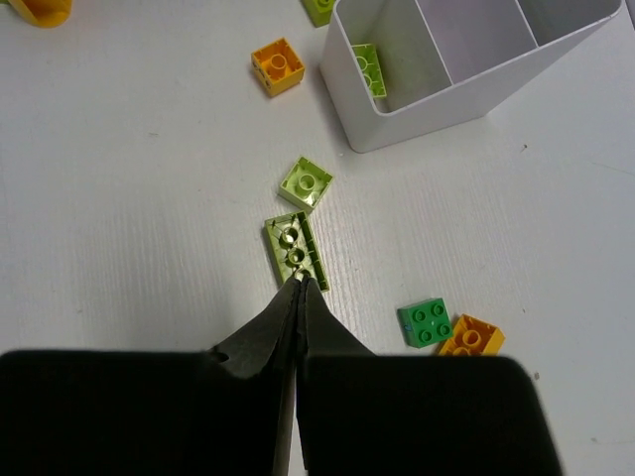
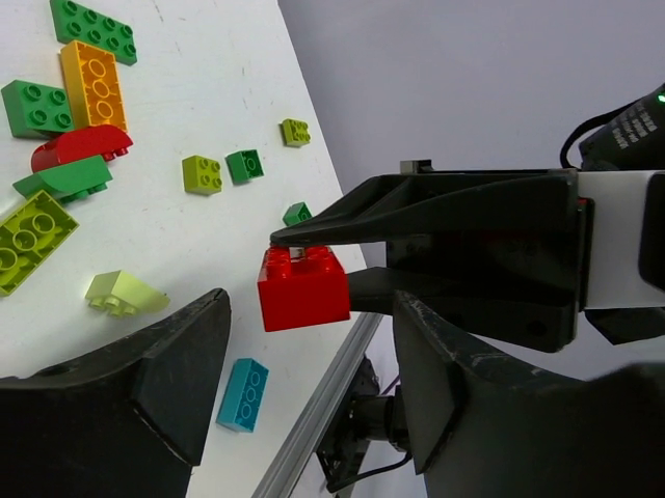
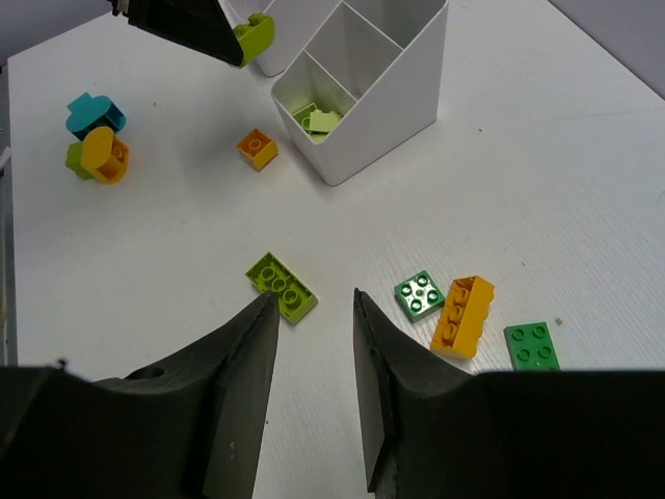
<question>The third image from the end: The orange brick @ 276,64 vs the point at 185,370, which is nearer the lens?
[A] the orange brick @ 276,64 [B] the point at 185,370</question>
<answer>B</answer>
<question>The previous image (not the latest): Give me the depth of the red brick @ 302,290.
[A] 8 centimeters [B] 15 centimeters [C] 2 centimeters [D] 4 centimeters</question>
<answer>B</answer>
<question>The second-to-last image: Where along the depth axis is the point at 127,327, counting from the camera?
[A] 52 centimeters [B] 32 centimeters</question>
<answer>B</answer>
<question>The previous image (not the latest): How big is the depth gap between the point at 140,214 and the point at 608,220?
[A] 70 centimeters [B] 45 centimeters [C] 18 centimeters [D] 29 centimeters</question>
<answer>C</answer>
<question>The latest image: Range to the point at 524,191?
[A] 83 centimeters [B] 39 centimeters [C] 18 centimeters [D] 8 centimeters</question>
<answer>B</answer>
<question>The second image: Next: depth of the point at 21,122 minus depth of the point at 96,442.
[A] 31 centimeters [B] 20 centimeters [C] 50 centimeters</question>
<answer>B</answer>
